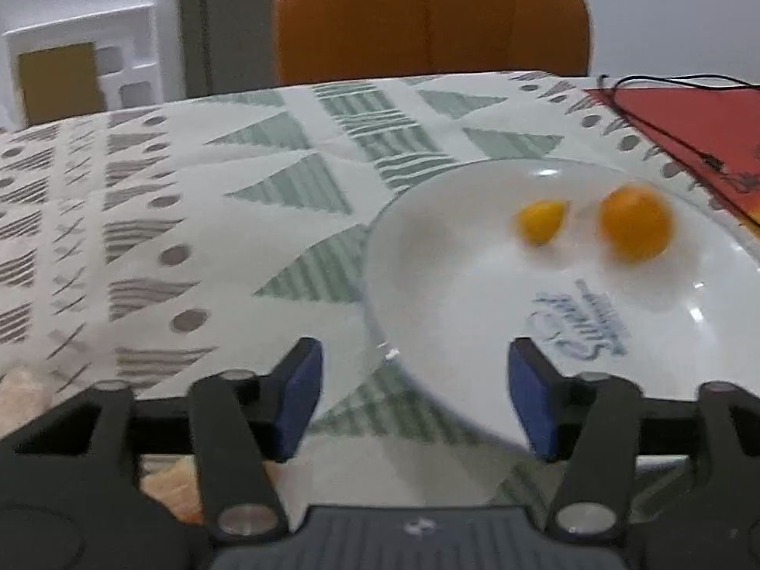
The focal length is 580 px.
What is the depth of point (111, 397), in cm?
8.6
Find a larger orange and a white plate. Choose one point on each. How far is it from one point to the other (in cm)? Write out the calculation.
Larger orange: at (637, 222), depth ≈ 29.5 cm
White plate: at (456, 285), depth ≈ 28.5 cm
Gap in the image plane ≈ 10.3 cm
Depth gap = 29.5 - 28.5 = 1.0 cm
Distance = √(gap in the image plane² + depth gap²) = √(10.3² + 1.0²) = 10.3 cm
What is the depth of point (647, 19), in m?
1.056
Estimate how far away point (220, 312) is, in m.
0.263
